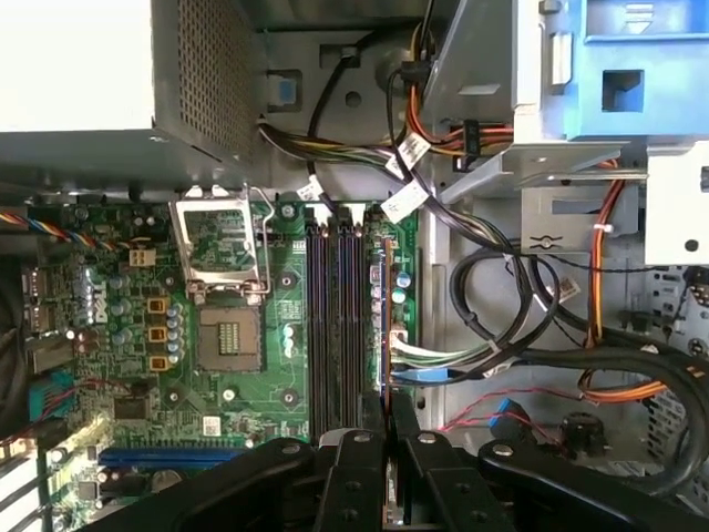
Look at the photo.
Q1. I'd like the distance from the camera to the open processor socket at (227,334).
A1. 10.9 inches, roughly.

Q2. farther from camera: the surface at (230,163) or the surface at (312,324)?
A2. The more distant is the surface at (312,324).

Q3. Say how far the surface at (523,49) is from the surface at (312,324).
A3. Looks like 7.6 inches.

